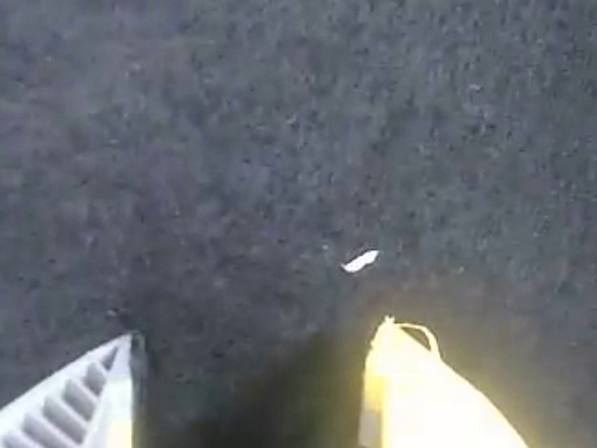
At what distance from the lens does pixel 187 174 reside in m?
0.151

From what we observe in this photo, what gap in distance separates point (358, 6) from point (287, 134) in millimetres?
27

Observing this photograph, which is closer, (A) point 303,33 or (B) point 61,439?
(B) point 61,439

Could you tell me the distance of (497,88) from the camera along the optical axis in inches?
6.41

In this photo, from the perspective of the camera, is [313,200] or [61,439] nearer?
[61,439]

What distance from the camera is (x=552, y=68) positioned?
0.538 ft

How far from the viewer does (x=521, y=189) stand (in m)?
0.166

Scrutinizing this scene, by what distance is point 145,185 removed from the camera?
150 mm

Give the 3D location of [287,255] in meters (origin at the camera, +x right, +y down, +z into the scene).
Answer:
(-0.002, 0.006, 0.157)

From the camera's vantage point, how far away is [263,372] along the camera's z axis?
15.7cm

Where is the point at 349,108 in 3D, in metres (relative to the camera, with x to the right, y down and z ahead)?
(0.010, -0.022, 0.157)

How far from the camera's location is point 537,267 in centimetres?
16.8

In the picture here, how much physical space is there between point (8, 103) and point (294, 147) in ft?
0.172

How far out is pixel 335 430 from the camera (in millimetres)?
163

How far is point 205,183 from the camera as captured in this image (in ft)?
0.498

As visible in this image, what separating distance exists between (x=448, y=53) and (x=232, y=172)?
47 mm

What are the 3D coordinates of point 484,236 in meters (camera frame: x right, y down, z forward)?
(0.036, 0.002, 0.165)

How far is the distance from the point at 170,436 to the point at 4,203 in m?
0.052

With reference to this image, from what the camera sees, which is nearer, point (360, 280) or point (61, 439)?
point (61, 439)

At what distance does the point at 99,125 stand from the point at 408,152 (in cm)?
5.8

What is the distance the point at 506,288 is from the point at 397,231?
2.5 centimetres
